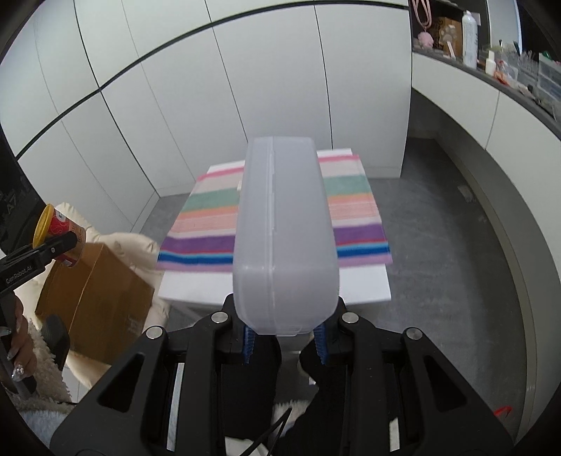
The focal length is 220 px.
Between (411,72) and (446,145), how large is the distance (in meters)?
0.929

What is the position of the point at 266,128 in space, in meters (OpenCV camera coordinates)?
(-0.076, -0.504, 1.080)

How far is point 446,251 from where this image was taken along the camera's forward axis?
0.825 metres

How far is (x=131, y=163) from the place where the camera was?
125.1cm

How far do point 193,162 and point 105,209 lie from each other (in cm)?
68.1

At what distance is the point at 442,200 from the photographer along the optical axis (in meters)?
1.020

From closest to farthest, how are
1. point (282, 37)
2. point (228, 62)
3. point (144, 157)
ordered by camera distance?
point (282, 37)
point (228, 62)
point (144, 157)

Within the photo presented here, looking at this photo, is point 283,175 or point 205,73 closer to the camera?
point 283,175

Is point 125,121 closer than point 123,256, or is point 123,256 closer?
point 123,256

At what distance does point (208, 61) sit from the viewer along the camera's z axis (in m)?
0.787

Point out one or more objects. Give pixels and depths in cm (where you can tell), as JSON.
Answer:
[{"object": "open cardboard box", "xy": [94, 291]}, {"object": "translucent white plastic case", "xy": [285, 231], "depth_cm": 7.3}]

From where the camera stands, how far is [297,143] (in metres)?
0.106

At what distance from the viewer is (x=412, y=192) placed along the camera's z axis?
3.624 ft

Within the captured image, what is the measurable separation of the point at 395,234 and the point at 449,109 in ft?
2.120

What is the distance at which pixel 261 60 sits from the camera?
78.9cm

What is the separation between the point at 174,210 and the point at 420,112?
206.3cm

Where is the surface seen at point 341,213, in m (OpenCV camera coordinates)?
(0.152, -0.024, 0.527)

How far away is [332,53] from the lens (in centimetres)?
72.6
